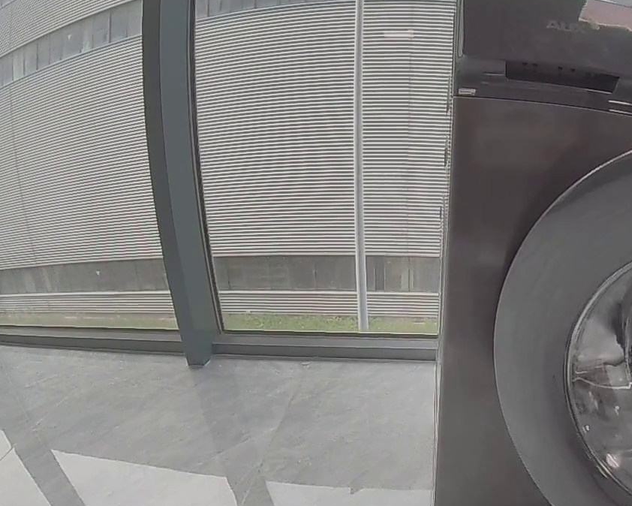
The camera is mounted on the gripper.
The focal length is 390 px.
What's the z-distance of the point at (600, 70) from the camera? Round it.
31 cm.
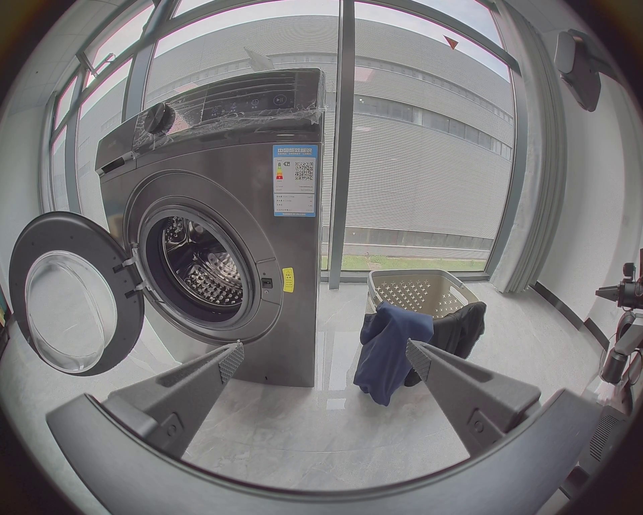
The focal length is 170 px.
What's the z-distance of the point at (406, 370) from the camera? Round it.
40 cm.
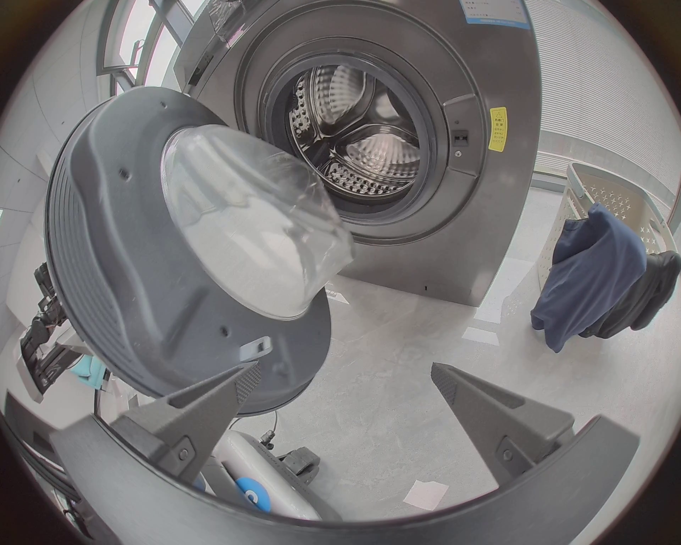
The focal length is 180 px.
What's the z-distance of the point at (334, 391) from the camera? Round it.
49 cm.
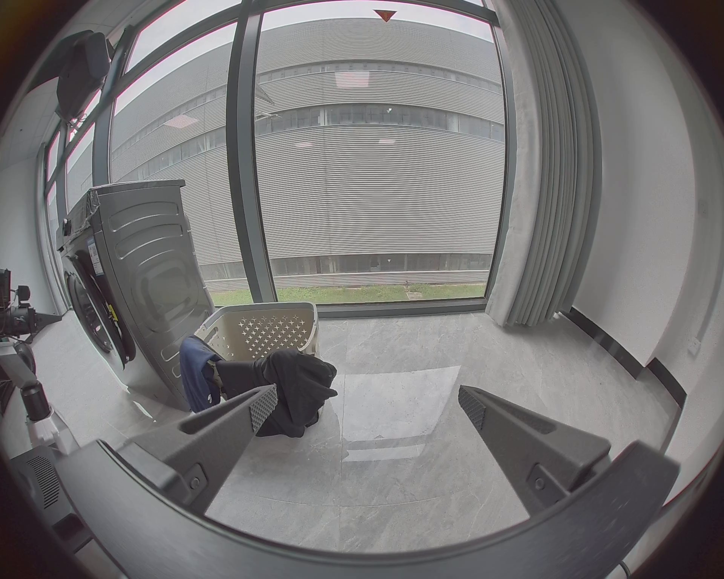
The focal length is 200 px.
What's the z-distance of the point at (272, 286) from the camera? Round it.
114 cm.
